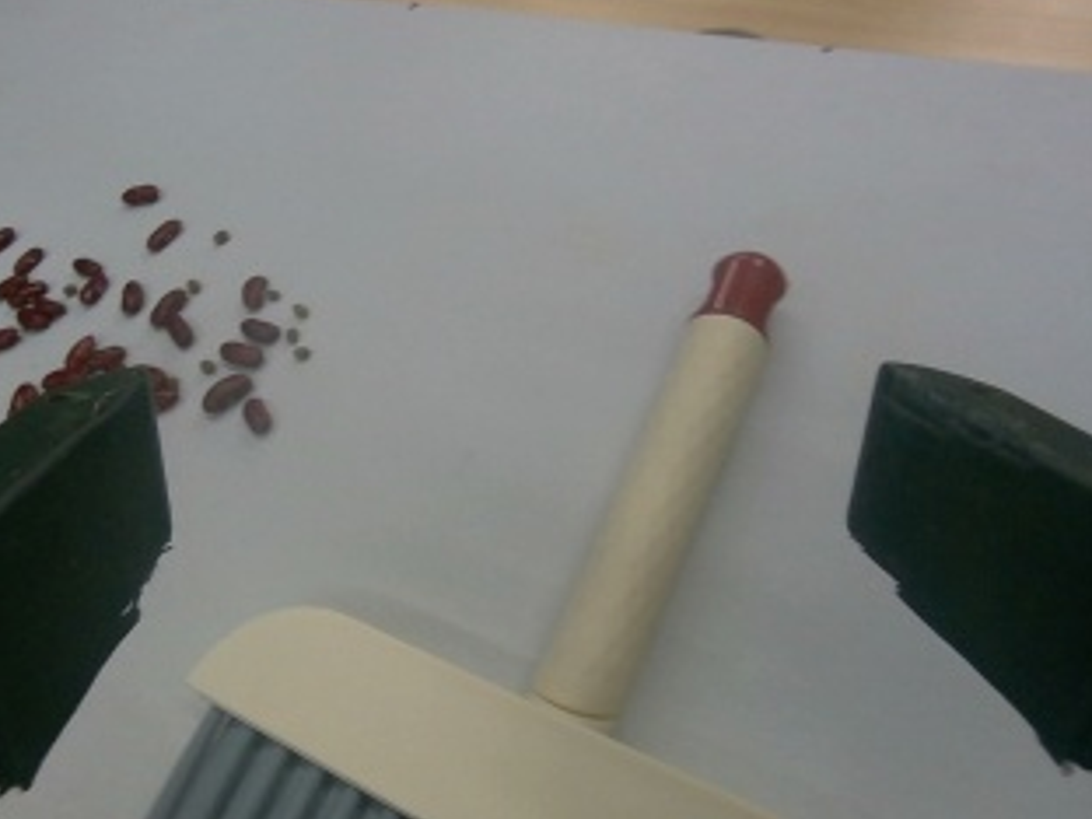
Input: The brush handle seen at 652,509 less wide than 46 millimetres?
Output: yes
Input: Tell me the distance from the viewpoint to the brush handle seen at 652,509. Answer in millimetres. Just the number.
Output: 199
